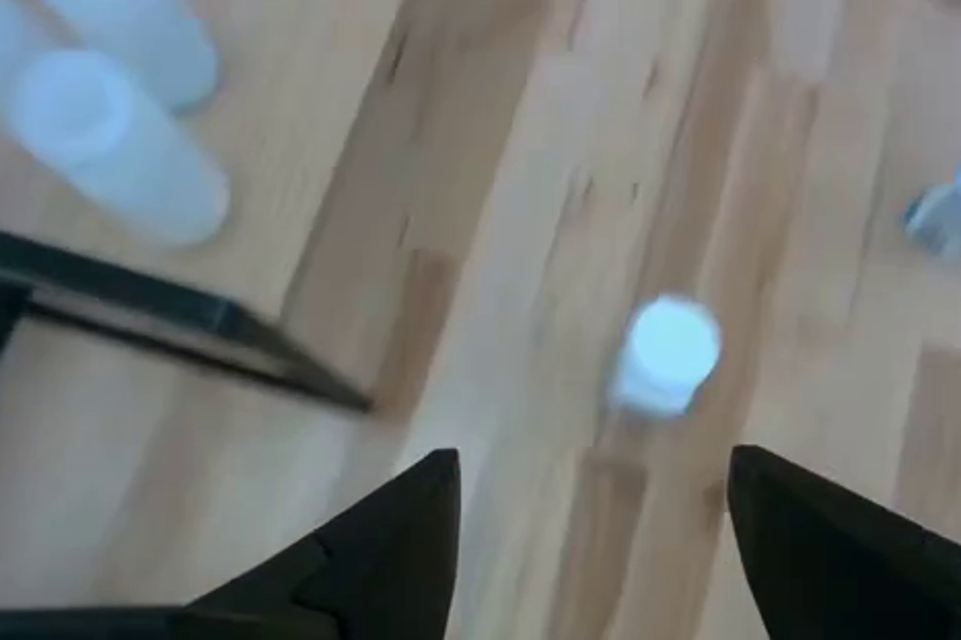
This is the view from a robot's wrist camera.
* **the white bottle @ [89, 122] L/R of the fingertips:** left
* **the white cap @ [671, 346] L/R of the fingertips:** right
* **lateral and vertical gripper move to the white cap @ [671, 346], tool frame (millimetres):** right: 49, down: 35
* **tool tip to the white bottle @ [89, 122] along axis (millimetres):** 83
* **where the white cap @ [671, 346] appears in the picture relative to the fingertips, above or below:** above
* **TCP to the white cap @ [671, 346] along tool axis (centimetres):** 17
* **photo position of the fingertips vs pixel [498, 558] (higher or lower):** higher
